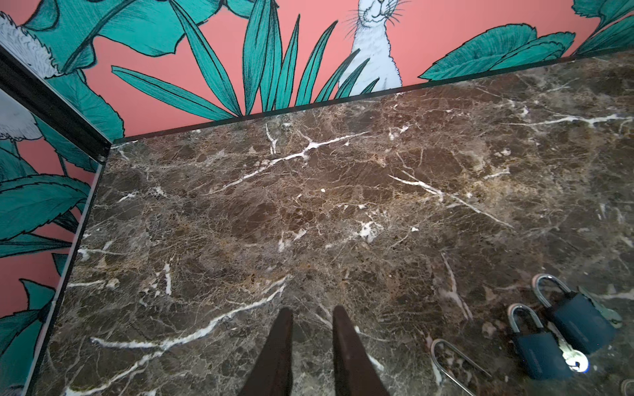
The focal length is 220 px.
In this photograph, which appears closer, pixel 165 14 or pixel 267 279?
pixel 267 279

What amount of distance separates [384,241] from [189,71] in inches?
15.56

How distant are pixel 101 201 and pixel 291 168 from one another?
0.984ft

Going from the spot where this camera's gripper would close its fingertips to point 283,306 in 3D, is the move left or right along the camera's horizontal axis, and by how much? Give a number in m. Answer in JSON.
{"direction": "left", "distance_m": 0.031}

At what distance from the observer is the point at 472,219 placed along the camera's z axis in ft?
1.000

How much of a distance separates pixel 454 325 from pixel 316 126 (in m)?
0.329

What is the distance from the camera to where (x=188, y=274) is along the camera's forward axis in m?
0.288

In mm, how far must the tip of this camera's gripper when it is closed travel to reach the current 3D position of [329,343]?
185

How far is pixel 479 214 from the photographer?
1.010 feet

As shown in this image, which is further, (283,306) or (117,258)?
(117,258)

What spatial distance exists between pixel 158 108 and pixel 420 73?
52.0 cm

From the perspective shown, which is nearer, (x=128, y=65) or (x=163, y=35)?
(x=163, y=35)

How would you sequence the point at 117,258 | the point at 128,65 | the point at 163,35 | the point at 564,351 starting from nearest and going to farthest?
the point at 564,351
the point at 117,258
the point at 163,35
the point at 128,65

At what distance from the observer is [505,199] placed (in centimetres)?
31.7

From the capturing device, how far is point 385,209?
0.319 m

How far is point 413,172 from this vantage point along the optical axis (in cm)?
34.6

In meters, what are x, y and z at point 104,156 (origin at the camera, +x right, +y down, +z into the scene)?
(-0.398, -0.062, 0.429)

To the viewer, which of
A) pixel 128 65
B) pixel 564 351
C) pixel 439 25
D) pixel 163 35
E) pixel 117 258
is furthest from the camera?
pixel 439 25

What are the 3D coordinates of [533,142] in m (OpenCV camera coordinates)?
(0.365, -0.073, 0.362)

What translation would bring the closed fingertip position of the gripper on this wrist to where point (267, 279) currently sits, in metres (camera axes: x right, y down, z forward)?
(-0.053, 0.053, 0.187)

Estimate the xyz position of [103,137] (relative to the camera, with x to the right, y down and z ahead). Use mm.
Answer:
(-396, -95, 425)

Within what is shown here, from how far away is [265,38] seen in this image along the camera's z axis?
0.354 meters

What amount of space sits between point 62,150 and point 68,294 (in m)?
0.240

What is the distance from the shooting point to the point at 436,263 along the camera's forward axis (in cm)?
28.0

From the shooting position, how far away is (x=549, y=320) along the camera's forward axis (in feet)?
0.788

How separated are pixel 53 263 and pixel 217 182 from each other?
0.263 metres

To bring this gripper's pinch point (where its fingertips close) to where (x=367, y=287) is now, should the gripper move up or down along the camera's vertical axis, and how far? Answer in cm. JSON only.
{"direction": "down", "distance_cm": 5.9}
